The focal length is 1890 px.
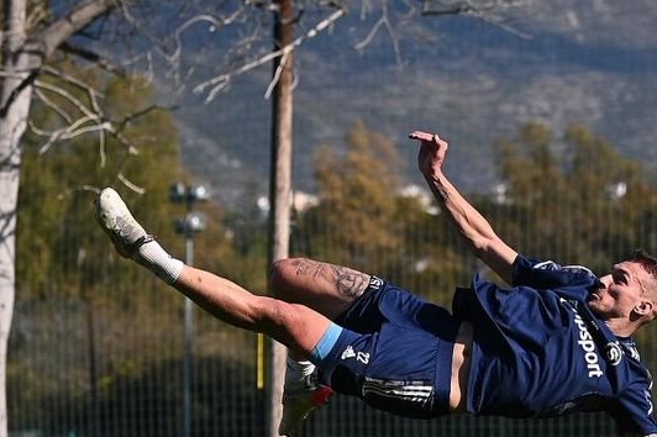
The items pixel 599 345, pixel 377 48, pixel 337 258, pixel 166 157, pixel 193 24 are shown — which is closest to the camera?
pixel 599 345

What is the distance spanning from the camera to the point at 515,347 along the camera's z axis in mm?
9001

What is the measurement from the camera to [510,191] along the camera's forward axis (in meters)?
37.9

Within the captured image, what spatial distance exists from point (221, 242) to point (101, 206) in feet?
156

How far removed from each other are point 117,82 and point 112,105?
15410 mm

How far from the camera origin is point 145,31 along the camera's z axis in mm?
24167

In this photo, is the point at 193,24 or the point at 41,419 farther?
the point at 41,419

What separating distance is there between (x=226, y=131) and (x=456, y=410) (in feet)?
79.7

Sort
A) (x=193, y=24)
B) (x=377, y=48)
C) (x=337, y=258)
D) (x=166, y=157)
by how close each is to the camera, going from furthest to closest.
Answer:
(x=166, y=157) > (x=337, y=258) > (x=377, y=48) > (x=193, y=24)

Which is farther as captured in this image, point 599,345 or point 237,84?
point 237,84

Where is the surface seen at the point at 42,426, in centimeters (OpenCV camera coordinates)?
(-575, 419, 3858)

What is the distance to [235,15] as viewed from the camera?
21.8 metres

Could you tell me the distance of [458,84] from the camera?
40478mm

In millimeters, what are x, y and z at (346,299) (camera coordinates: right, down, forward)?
(86, 387, 9084)

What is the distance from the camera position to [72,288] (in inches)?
1528

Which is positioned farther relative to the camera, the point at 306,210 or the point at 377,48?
the point at 306,210

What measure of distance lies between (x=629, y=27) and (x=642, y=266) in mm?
32868

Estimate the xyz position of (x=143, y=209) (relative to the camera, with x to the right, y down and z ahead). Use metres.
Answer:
(-4.79, -0.24, 49.60)

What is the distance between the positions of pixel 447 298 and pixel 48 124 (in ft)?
45.5

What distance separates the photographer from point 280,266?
915 cm

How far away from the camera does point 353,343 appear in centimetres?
890

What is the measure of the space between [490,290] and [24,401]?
98.8ft

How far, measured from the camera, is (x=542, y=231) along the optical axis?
36.8 metres
